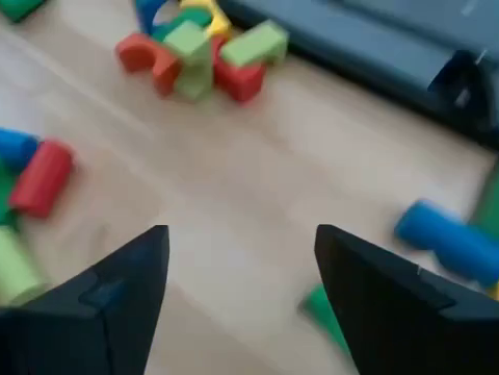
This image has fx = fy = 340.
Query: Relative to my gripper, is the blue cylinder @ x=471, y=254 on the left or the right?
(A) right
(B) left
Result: (A)
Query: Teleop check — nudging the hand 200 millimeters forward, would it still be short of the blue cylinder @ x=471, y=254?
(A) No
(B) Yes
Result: (A)
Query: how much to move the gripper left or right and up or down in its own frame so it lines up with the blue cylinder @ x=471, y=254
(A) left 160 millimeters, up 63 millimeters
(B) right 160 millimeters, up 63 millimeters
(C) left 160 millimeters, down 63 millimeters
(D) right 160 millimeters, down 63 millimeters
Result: (D)
